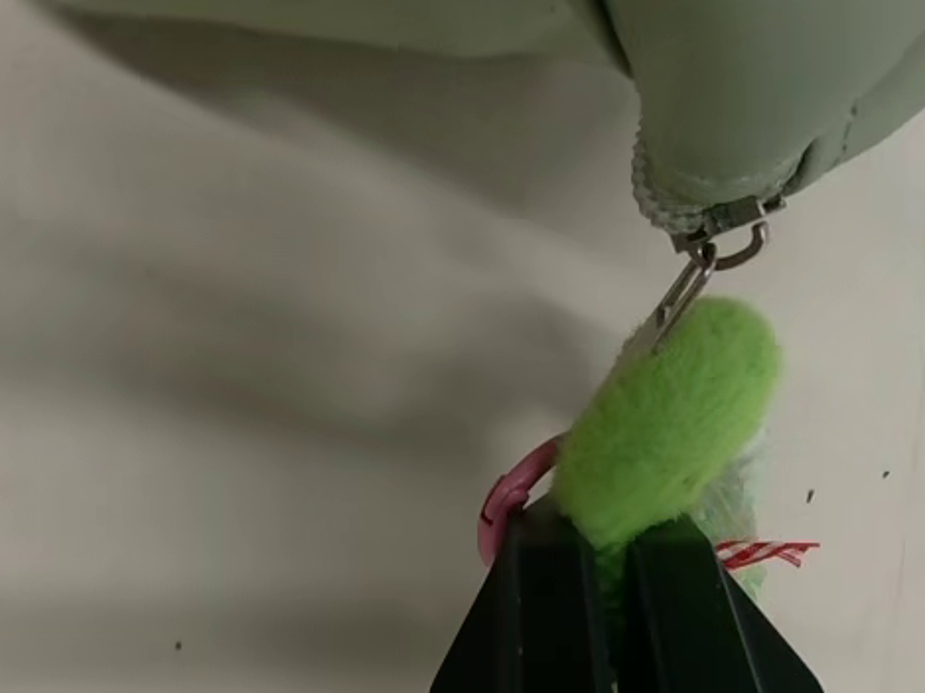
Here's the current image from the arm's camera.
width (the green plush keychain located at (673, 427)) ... 0.015 metres.
